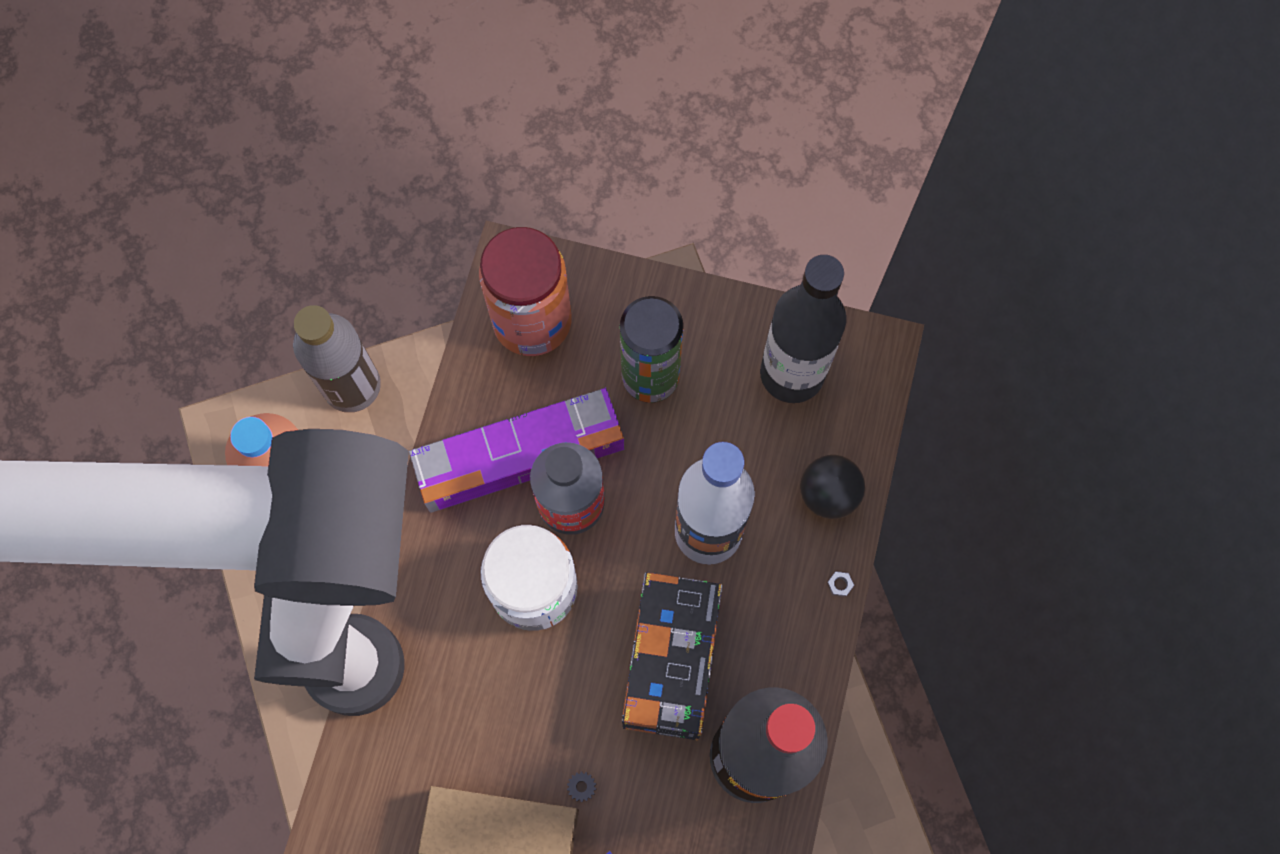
Question: Find the difference in distance from the camera, the box at (672, 656) versus pixel (778, 732). No need to be exact. Write numbers in words.
Answer: Twenty-four centimetres.

Question: Find the difference in distance from the camera, pixel (897, 268) versus the can at (651, 348). No need to be exact. Write numbers in words.
Answer: Forty-three centimetres.

Question: Find the difference in distance from the camera, pixel (929, 464) versus the jar at (529, 577). No need to be exact. Write numbers in words.
Answer: Fifty-seven centimetres.

